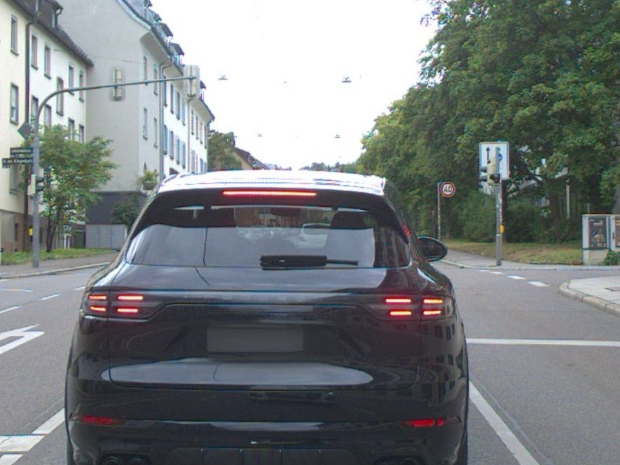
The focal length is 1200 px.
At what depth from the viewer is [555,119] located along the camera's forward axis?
41377 millimetres

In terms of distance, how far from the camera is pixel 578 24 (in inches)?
1677

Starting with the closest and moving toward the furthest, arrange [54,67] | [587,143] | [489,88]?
[587,143] < [489,88] < [54,67]

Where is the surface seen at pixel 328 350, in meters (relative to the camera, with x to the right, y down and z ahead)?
(0.08, 0.49, 5.28)

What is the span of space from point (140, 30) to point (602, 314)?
178ft

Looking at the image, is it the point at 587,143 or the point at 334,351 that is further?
the point at 587,143

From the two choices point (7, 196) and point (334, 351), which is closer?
point (334, 351)

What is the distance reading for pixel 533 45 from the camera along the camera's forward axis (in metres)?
45.4

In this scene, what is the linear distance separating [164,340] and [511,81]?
38946 mm

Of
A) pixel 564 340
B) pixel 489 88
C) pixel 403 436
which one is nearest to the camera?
pixel 403 436

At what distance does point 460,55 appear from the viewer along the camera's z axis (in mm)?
51113

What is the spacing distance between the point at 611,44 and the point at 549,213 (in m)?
14.2

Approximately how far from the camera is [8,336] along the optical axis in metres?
14.6

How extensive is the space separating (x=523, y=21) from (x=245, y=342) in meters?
38.3

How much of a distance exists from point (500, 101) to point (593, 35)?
4.09m

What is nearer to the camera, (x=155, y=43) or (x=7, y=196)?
(x=7, y=196)

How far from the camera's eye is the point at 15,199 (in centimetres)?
5247

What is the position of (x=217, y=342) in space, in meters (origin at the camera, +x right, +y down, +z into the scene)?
(-0.38, 0.43, 4.97)

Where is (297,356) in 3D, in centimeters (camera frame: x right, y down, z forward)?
(-5, 52, 532)

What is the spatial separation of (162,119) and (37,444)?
70310 millimetres

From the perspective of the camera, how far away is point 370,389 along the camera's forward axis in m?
5.32

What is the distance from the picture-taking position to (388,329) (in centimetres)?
533

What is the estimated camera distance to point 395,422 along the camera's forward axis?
528cm
